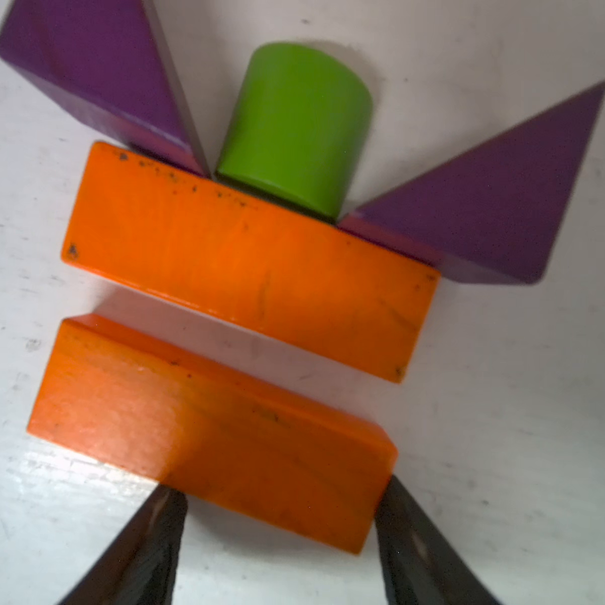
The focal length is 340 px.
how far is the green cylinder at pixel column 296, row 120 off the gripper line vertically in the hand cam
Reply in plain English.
Aligning the fingers with the green cylinder at pixel column 296, row 120, as seen in the wrist camera, takes a vertical move of 87 mm up.
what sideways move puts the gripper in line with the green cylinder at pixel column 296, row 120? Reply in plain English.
The lateral offset of the green cylinder at pixel column 296, row 120 from the gripper fingertips is 3 mm to the right.
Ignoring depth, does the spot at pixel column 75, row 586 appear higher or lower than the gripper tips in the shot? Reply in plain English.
The spot at pixel column 75, row 586 is lower in the shot.
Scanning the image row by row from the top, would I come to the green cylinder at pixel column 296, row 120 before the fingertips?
Yes.
